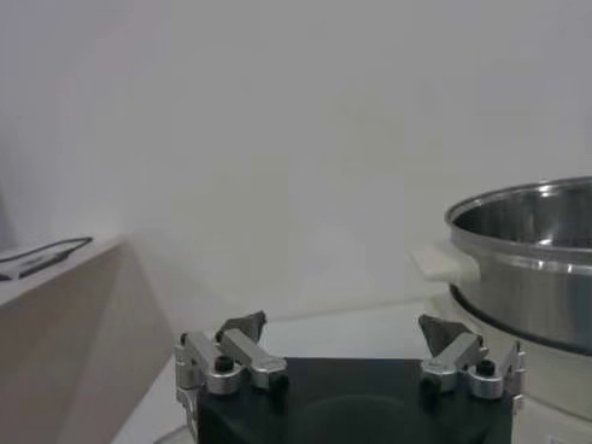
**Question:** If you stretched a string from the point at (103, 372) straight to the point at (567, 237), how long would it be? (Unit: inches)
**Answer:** Measured in 3D, the distance from the point at (103, 372) to the point at (567, 237) is 32.4 inches.

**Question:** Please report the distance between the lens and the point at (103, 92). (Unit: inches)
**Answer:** The point at (103, 92) has a depth from the camera of 26.3 inches.

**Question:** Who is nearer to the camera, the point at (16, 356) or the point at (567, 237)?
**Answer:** Of the two, the point at (16, 356) and the point at (567, 237), the one nearest the camera is the point at (567, 237).

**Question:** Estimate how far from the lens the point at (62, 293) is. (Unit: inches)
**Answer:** The point at (62, 293) appears at a camera distance of 29.7 inches.

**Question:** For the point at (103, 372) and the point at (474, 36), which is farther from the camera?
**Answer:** When the point at (103, 372) and the point at (474, 36) are compared by camera distance, the farther is the point at (103, 372).

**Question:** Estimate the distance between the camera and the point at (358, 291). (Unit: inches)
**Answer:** The point at (358, 291) sits 27.9 inches from the camera.

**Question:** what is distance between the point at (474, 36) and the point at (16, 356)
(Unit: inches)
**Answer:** The segment joining the point at (474, 36) and the point at (16, 356) has a length of 39.3 inches.

